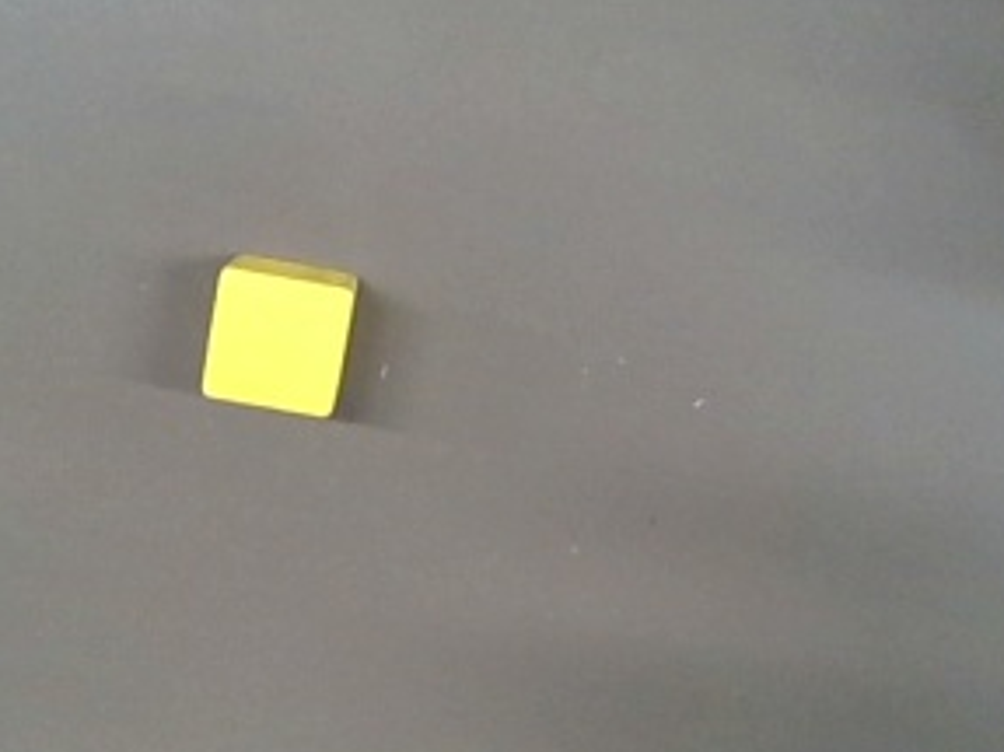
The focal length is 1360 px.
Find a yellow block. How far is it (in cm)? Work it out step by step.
Position in the image: (281, 334)
Endpoints: (267, 405), (292, 264)
Size in the image = √((292 - 267)² + (405 - 264)²) = 143 px
Real size ≈ 5.3 cm
Distance = focal length · real size / size in the image = 1360 · 5.3 / 143 = 50.4 cm
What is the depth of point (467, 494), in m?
0.561
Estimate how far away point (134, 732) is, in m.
0.582
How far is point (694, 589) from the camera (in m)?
0.568
